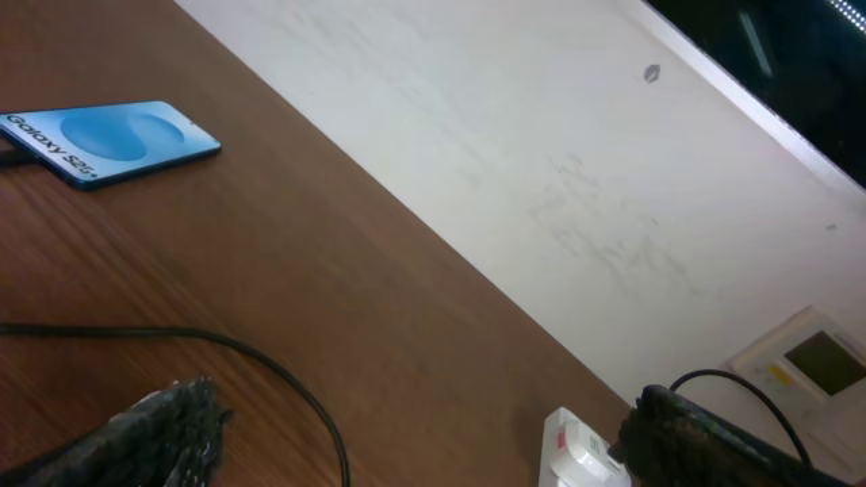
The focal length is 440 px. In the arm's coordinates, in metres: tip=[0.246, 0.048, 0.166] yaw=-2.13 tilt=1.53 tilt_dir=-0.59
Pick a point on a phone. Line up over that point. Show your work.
Phone: at (100, 144)
Spot straight below the gripper: below the image
Error right in the image ≈ -0.194 m
Error up in the image ≈ 0.259 m
Image right, in the arm's axes = (cos(yaw), sin(yaw)) = (cos(-2.13), sin(-2.13)) = (-0.531, -0.848)
Image up, in the arm's axes = (-sin(yaw), cos(yaw)) = (0.848, -0.531)
Move = error right * image right + error up * image up = -0.194 * (-0.531, -0.848) + 0.259 * (0.848, -0.531) = (0.323, 0.027) m
Goal = tip + move = (0.246, 0.048) + (0.323, 0.027) = (0.569, 0.075) m
Distance to move = sqrt(0.323^2 + 0.027^2) = 0.324 m
Lined up before the move (within 0.02 m)? 0.324 >= 0.02, so no
